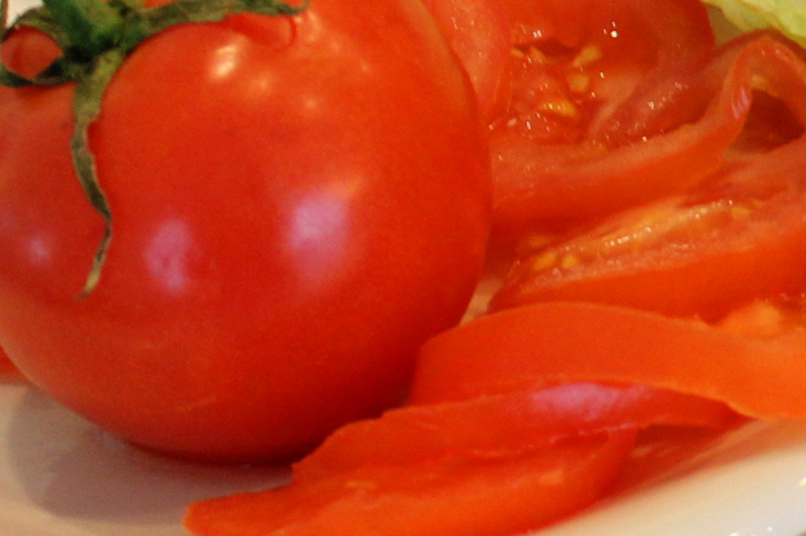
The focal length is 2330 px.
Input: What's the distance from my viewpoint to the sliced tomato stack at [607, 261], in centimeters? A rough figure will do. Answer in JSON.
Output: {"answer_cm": 32}
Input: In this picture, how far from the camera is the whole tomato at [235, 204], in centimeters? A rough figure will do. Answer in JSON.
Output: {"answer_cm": 29}
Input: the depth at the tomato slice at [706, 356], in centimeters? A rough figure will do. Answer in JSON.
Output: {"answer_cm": 29}
